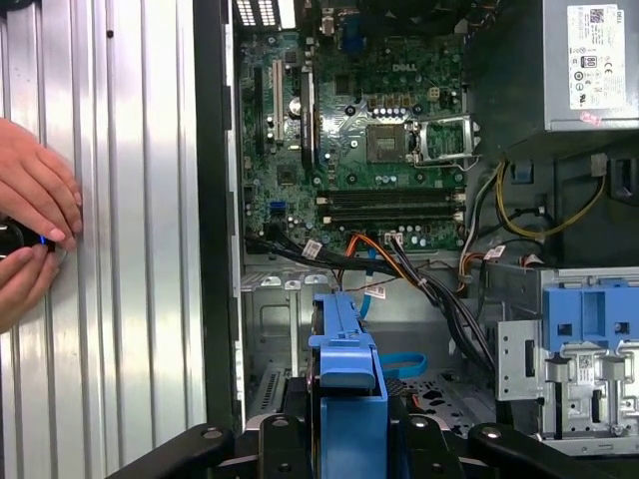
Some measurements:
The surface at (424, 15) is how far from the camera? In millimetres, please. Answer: 352
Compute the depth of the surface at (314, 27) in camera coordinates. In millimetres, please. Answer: 399
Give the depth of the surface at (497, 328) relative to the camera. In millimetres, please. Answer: 297
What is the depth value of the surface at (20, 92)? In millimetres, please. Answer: 449
